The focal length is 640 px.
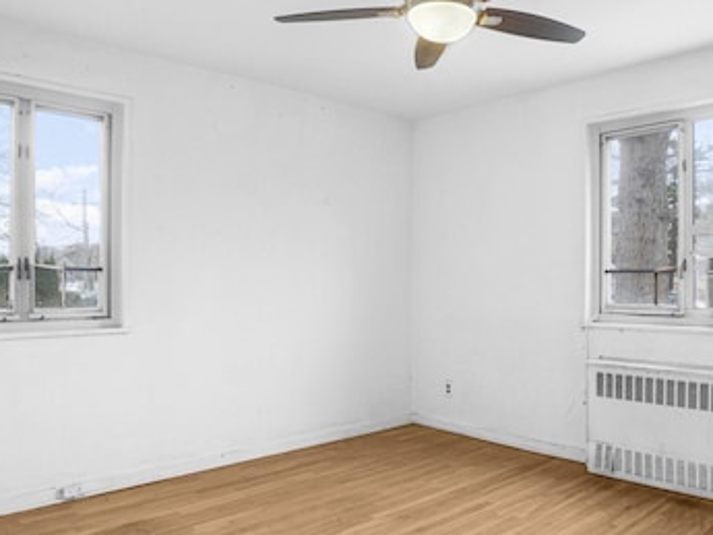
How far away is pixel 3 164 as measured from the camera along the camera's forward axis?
13.3ft

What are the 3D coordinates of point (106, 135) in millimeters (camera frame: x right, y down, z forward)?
(-1512, -814, 4385)

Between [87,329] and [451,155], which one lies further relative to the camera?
[451,155]

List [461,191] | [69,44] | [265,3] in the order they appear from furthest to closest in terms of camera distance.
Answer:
[461,191] → [69,44] → [265,3]

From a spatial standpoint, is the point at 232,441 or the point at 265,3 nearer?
the point at 265,3

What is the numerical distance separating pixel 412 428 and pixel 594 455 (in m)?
1.83

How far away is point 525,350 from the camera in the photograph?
472cm

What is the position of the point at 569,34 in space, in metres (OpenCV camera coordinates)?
(1.00, -1.10, 2.94)

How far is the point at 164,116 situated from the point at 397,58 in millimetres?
1545

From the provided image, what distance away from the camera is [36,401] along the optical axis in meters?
3.97

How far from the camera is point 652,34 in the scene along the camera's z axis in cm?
351

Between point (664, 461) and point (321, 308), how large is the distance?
2766 mm

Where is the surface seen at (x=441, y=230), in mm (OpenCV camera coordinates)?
(743, -316, 5468)

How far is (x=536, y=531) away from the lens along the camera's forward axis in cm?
311

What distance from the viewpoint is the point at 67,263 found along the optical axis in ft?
13.9

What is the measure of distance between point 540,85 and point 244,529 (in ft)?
11.4

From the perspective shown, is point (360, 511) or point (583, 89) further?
point (583, 89)

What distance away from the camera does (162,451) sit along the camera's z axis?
436 cm

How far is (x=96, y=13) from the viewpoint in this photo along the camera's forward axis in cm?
381

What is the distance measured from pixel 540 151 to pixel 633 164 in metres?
0.72

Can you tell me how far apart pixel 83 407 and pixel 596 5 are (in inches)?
145

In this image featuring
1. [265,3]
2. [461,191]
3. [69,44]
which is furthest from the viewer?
[461,191]

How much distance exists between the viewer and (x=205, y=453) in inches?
178
